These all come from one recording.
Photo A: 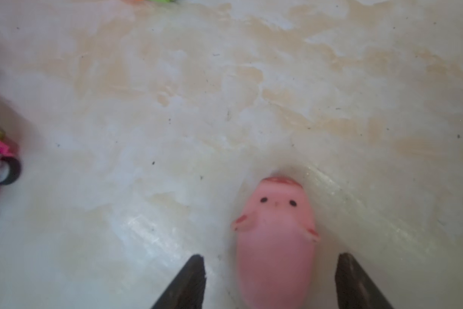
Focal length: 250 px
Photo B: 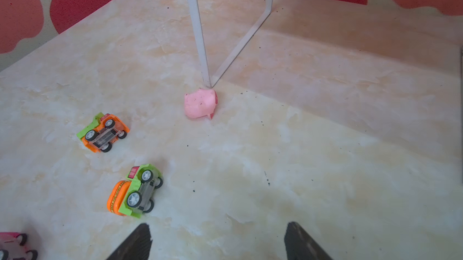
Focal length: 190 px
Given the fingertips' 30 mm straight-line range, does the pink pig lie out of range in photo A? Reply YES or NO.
NO

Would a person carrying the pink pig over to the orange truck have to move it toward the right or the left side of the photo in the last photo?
left

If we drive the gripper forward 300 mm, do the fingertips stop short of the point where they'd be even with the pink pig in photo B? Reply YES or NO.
NO

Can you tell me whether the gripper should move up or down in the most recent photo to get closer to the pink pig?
up

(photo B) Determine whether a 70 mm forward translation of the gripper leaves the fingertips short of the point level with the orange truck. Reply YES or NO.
YES

